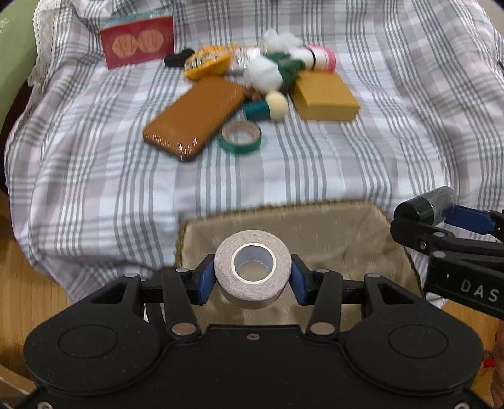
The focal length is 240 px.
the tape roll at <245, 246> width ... 1.7 inches
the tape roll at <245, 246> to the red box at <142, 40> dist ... 16.1 inches
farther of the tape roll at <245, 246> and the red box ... the red box
